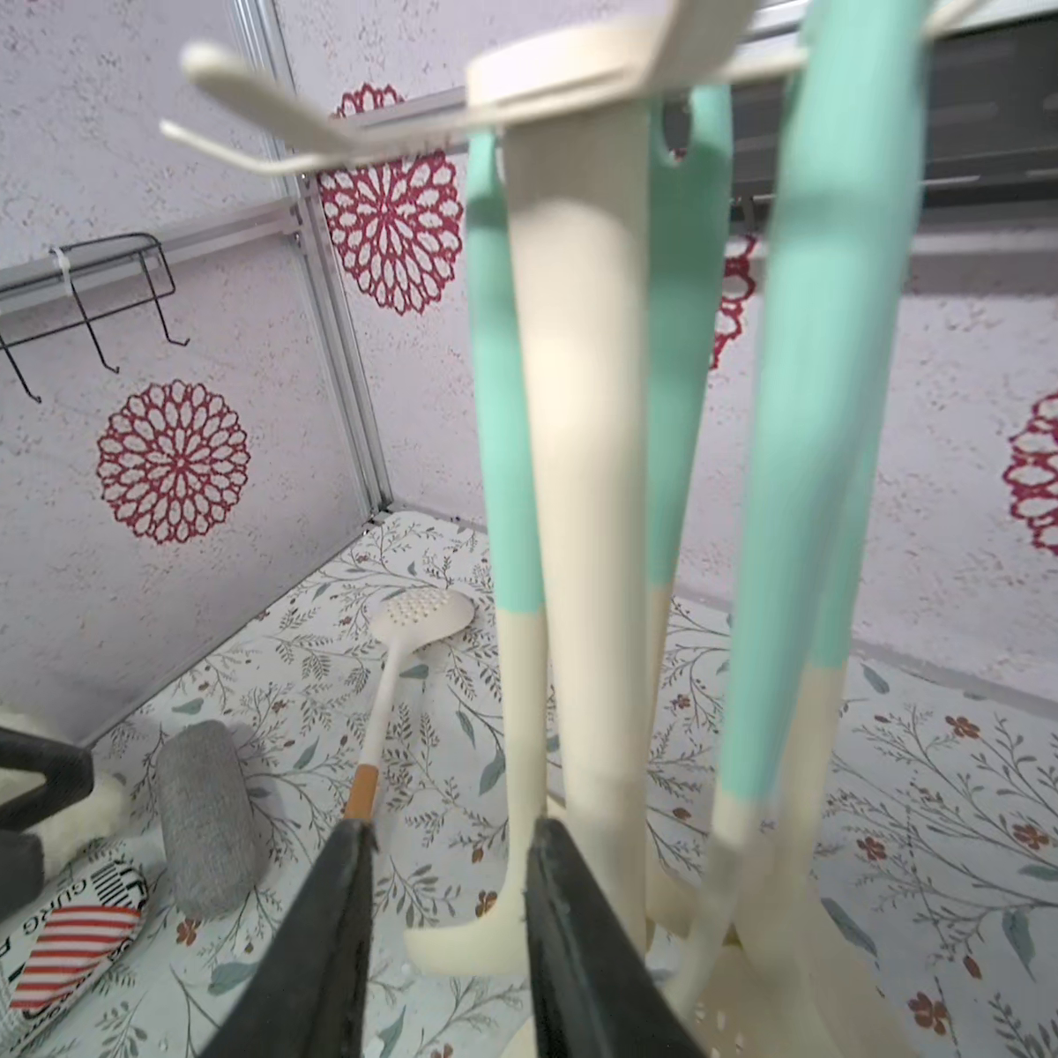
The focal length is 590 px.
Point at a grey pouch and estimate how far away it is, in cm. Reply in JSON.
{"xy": [208, 825], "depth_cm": 43.3}
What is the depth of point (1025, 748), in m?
0.405
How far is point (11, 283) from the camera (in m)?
0.490
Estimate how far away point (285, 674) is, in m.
0.600
